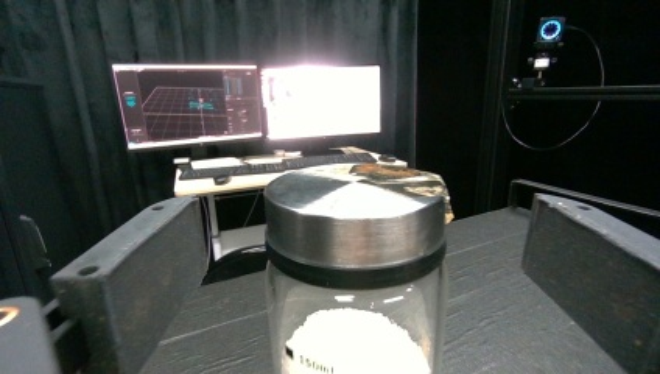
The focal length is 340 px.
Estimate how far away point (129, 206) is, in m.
1.854
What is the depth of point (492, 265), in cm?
25.7
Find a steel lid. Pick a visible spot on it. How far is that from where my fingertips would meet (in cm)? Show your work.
Where the fingertips would meet: at (360, 207), depth ≈ 11.2 cm
Steel lid: at (355, 214), depth ≈ 9.8 cm
Ahead = object depth − fingertip depth = 9.8 − 11.2 = -1.4 cm
Right of the fingertips ≈ -0.3 cm
Down from the fingertips ≈ 0.1 cm
Total distance = √(ahead² + right² + down²) = √((-1.4)² + (-0.3)² + 0.1²) = 1.4 cm
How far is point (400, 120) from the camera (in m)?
2.257
